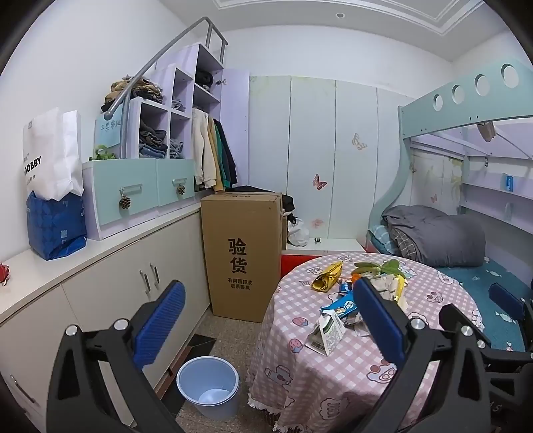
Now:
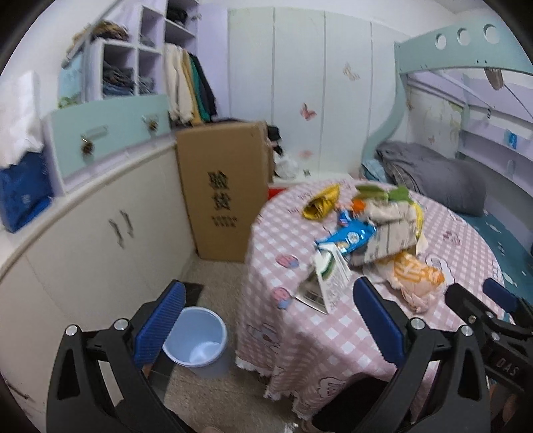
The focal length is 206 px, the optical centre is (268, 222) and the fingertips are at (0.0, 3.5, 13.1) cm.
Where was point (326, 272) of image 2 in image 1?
[326, 328]
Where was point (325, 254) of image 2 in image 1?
[326, 317]
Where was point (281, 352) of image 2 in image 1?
[292, 385]
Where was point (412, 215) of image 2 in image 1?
[394, 286]
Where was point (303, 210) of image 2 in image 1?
[312, 283]
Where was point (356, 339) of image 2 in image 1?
[346, 371]
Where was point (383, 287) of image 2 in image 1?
[369, 339]
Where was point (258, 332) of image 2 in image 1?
[274, 373]
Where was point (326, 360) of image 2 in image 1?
[325, 385]
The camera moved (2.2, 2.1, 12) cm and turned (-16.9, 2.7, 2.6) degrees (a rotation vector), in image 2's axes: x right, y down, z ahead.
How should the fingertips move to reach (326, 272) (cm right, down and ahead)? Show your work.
In image 1: (326, 328)
Lens distortion: too large to triangulate
Estimated depth ~ 19.8 cm
Right of the camera ~ 5.9 cm
Down from the camera ~ 5.1 cm
From the fingertips = (right, down, depth) - fingertips = (5.9, 5.1, 19.8) - (0.0, 3.5, 13.1) = (5.9, 1.6, 6.7) cm
Would closing now pinch that exact spot? no
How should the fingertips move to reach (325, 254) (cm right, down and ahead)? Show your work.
In image 1: (326, 317)
Lens distortion: too large to triangulate
Estimated depth ~ 22.1 cm
Right of the camera ~ 6.4 cm
Down from the camera ~ 3.6 cm
From the fingertips = (right, down, depth) - fingertips = (6.4, 3.6, 22.1) - (0.0, 3.5, 13.1) = (6.4, 0.1, 9.0) cm
Would closing now pinch that exact spot? no
